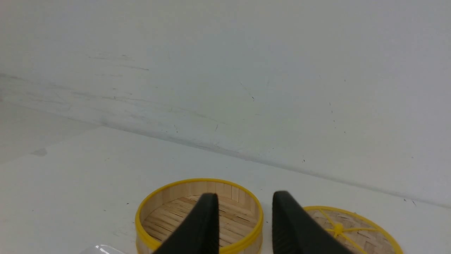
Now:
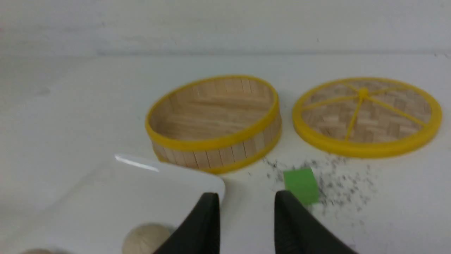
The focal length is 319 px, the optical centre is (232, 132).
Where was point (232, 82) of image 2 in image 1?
[223, 189]
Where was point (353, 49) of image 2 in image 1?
[334, 177]
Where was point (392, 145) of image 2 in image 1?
out of view
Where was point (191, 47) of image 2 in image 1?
[189, 140]
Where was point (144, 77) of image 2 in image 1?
[140, 159]
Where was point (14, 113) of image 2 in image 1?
[5, 169]
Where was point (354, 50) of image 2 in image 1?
[335, 178]
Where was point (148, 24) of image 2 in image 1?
[156, 111]
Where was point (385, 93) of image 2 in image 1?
[358, 232]
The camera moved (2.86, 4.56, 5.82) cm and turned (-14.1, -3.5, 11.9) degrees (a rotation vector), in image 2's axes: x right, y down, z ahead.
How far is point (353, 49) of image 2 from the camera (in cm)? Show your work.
Match in image 1: (334, 177)
Lens distortion: small
Without the rotation = (334, 177) rotated by (14.1, 3.5, -11.9) degrees = (355, 74)
Parallax in y = 74 - 49 = 25 px
Pixels from centre = 74 - 132 = -58 px
Depth = (focal length × move down - pixels from centre × move ahead) / parallax = (319 × 4.56 - (-58) × 5.82) / 25 = (1454.64 - (-337.56)) / 25 = 1792.2 / 25 = 71.7 cm
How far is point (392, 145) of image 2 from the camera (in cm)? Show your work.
Match in image 1: out of view, so can't triangulate
Depth ≈ 43.3 cm
